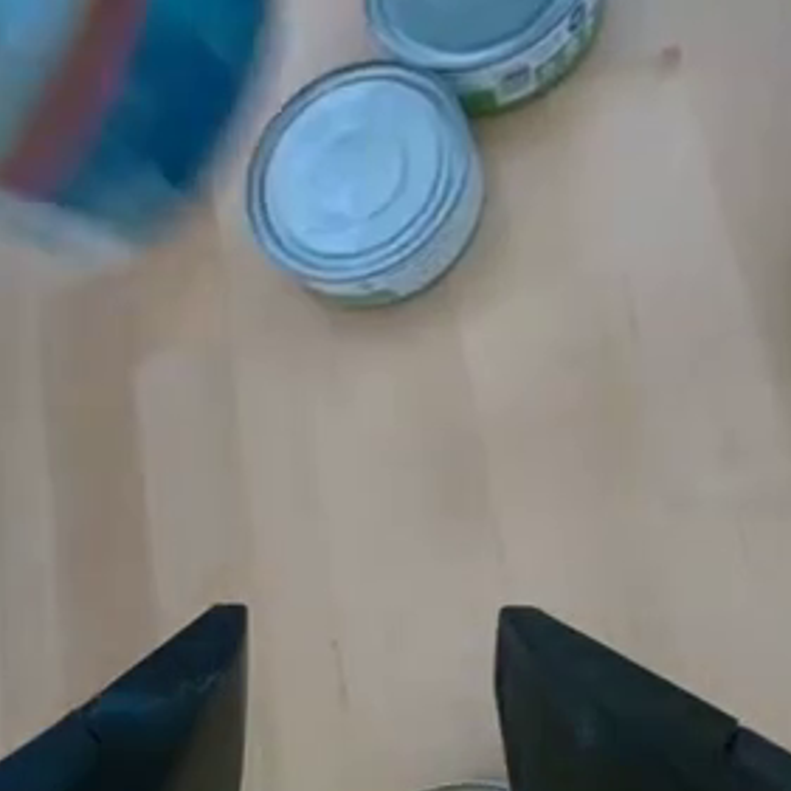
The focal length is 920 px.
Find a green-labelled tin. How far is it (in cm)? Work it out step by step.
Pixel: (496, 32)
Opposite edges: (384, 46), (589, 46)
Size in pixels = 589 − 384 = 205 px
Real size ≈ 7.3 cm
Depth = focal length × real size ÷ size in pixels = 920 × 7.3 ÷ 205 = 32.8 cm
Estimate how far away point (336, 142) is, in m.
0.335
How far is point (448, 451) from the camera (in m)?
0.327
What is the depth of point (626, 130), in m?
0.321
